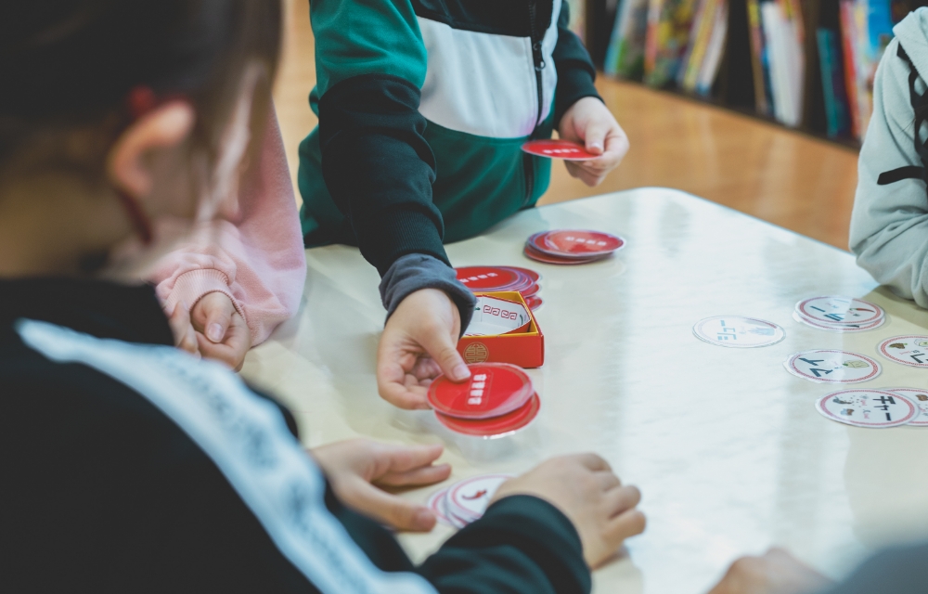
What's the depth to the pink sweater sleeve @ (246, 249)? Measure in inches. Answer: The pink sweater sleeve @ (246, 249) sits about 45.0 inches away.
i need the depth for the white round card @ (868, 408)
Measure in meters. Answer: Somewhere near 0.943 meters.
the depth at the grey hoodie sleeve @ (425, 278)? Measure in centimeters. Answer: 101.0 centimeters, roughly.
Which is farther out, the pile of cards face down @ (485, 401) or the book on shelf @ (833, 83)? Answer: The book on shelf lies farther out.
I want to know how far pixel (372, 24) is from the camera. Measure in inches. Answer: Close to 44.7 inches.
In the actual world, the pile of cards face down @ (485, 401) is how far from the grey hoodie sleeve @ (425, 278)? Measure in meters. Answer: It comes to 0.122 meters.
